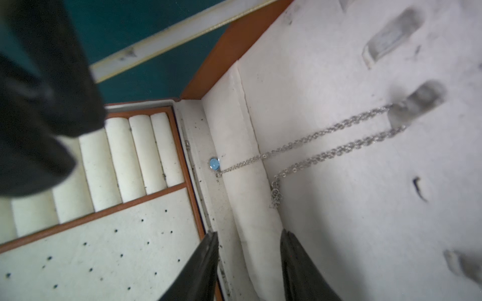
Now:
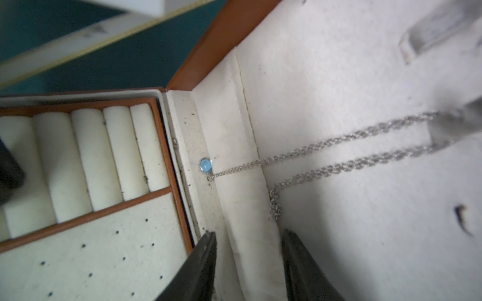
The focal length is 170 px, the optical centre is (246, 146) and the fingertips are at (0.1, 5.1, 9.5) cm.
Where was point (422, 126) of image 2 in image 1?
[383, 116]
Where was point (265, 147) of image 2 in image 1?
[264, 143]
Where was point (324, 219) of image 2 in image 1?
[316, 202]
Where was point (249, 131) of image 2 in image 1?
[250, 131]
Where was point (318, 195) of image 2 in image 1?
[309, 181]
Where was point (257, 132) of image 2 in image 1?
[257, 131]
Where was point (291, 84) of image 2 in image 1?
[283, 89]
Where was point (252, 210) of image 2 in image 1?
[256, 200]
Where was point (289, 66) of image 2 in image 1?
[281, 75]
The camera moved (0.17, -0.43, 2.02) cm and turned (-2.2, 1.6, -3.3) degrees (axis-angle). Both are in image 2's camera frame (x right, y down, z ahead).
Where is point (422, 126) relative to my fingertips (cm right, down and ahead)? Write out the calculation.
Match in image 1: (383, 116)
Lens distortion: small
Corrected for the turn = (383, 116) rotated by (2.2, -1.6, 3.3) degrees = (378, 118)
Shift in x = 378 - 422 = -44 px
Pixels from centre = 378 - 246 = 132 px
Depth = (focal length · move right - pixels from centre · move ahead) / shift = (170 · 0.17 - 132 · 2.02) / (-44) = (28.9 - 266.64) / (-44) = -237.74 / (-44) = 5.4 cm
Right of the camera = (x - centre x) · depth / focal length = (422 - 246) · 5.4 / 170 = 5.6 cm
Down from the camera = (y - centre y) · depth / focal length = (126 - 146) · 5.4 / 170 = -0.6 cm
Offset = (right, down, depth) - fingertips = (5.6, -0.6, 5.4) - (0.1, 5.1, 9.5) = (5.5, -5.7, -4.1) cm
Is that point where the fingertips would close? no
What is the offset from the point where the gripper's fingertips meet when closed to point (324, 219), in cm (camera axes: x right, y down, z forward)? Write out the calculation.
Match in image 1: (316, 202)
Lens distortion: small
Corrected for the turn = (316, 202) rotated by (2.2, -1.6, 3.3) degrees = (307, 198)
Shift in y = 198 - 219 = -21 px
Pixels from centre = 198 - 146 = 52 px
Depth = (focal length · move down - pixels from centre · move ahead) / shift = (170 · (-0.43) - 52 · 2.02) / (-21) = (-73.1 - 105.04) / (-21) = -178.14 / (-21) = 8.5 cm
Right of the camera ≈ 3.9 cm
Down from the camera ≈ 3.4 cm
Offset = (right, down, depth) - fingertips = (3.9, 3.4, 8.5) - (0.1, 5.1, 9.5) = (3.8, -1.7, -1.0) cm
Is that point where the fingertips would close? no
